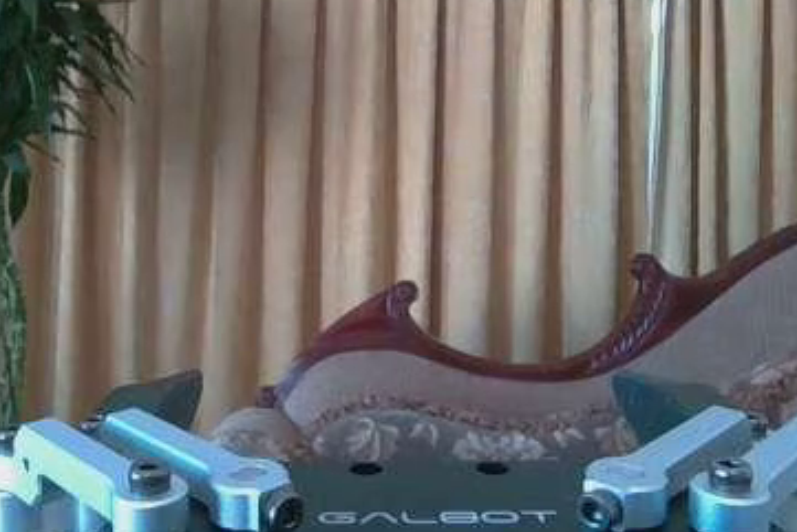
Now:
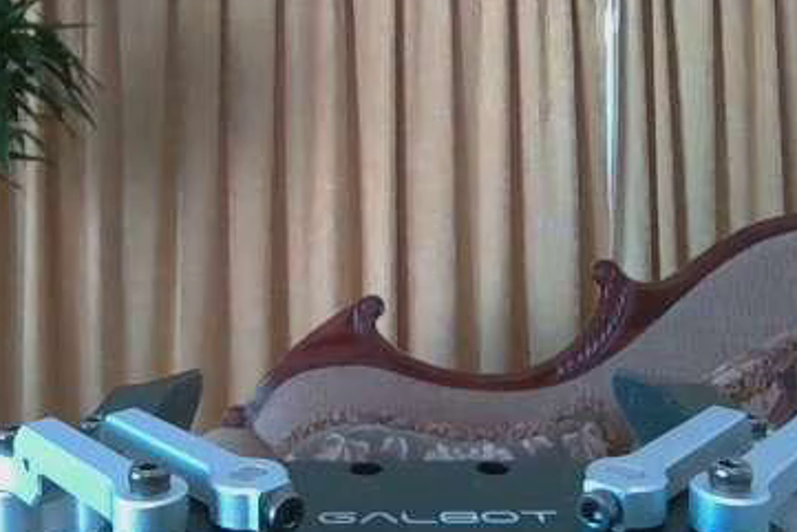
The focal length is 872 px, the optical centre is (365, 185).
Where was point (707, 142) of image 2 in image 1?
[752, 138]
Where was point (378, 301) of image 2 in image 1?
[412, 286]
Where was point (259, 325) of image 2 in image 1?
[292, 307]
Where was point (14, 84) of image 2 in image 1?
[56, 58]
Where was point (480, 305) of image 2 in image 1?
[514, 294]
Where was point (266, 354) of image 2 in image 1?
[297, 336]
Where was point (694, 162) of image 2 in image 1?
[738, 157]
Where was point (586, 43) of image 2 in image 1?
[631, 33]
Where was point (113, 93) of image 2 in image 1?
[153, 70]
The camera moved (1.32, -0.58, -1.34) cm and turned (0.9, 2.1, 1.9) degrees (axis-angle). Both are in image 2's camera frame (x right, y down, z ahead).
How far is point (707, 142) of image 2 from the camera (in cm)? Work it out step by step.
In image 1: (752, 138)
Lens distortion: small
With the camera's turn undone = (752, 138) rotated by (-0.9, -2.1, -1.9) degrees = (713, 140)
Shift in x = 713 - 707 = 6 px, too small to triangulate
Depth ≈ 260.8 cm
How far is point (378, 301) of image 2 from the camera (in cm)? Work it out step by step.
In image 1: (412, 286)
Lens distortion: small
With the camera's turn undone = (412, 286) rotated by (-0.9, -2.1, -1.9) degrees = (384, 299)
Shift in x = 384 - 378 = 6 px, too small to triangulate
Depth ≈ 206.1 cm
